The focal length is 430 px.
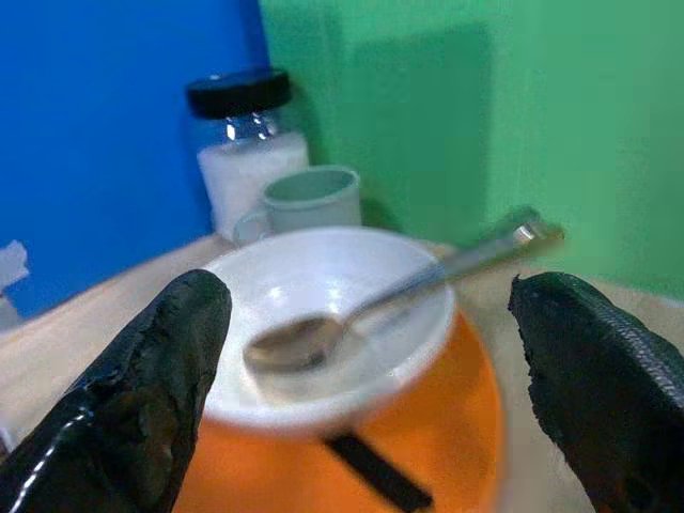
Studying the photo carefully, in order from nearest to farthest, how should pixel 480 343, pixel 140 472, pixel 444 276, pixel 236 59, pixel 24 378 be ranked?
pixel 140 472
pixel 444 276
pixel 480 343
pixel 24 378
pixel 236 59

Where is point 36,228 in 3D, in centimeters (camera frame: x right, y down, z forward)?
(-27.1, -2.2, 38.3)

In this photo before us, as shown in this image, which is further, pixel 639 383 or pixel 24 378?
pixel 24 378

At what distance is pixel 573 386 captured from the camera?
77mm

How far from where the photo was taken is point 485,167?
352mm

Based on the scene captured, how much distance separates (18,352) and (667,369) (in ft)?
1.414

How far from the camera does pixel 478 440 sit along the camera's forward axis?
8.76 inches

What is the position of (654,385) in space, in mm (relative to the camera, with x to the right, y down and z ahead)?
(44, 19, 61)

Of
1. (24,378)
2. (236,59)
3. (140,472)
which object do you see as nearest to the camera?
(140,472)

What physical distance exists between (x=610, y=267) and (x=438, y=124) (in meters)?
0.175

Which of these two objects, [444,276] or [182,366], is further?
[444,276]

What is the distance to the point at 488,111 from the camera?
1.081ft

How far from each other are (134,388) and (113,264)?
423 mm

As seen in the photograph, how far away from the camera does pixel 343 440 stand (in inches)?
9.35

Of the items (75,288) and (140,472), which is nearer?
(140,472)

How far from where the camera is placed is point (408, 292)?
0.794ft

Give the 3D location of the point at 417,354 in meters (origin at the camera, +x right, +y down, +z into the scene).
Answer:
(0.034, 0.046, 0.195)

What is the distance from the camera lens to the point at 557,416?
8.3 centimetres

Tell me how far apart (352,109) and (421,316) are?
9.50 inches

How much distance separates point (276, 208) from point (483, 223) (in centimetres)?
17.9

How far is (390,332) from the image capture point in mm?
263

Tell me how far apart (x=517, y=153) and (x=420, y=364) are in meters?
0.213

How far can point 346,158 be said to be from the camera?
441 millimetres
